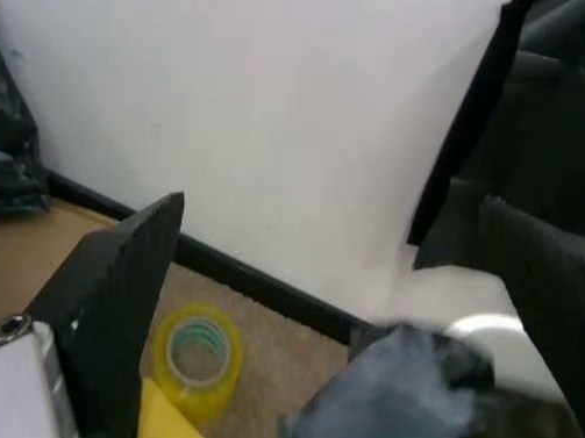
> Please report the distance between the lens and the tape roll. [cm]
49.5
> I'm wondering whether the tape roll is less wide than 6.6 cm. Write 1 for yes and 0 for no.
0
